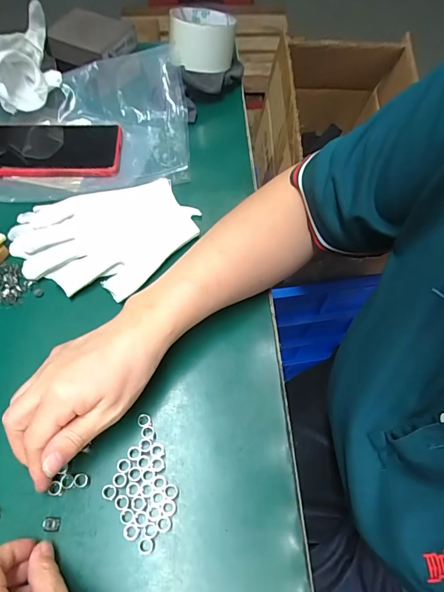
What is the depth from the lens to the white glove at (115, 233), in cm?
37.3
